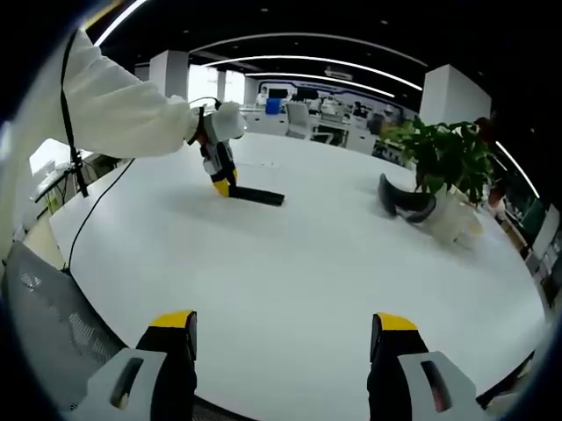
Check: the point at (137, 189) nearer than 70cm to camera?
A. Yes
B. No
A. Yes

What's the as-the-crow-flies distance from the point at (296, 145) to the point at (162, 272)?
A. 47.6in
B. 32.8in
B. 32.8in

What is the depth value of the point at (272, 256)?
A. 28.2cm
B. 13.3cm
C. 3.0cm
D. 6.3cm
A. 28.2cm

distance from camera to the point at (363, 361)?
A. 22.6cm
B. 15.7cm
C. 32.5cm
B. 15.7cm

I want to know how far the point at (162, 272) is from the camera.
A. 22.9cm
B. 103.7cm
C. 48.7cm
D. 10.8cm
A. 22.9cm

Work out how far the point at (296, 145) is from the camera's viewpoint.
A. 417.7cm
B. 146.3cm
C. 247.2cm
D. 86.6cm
D. 86.6cm

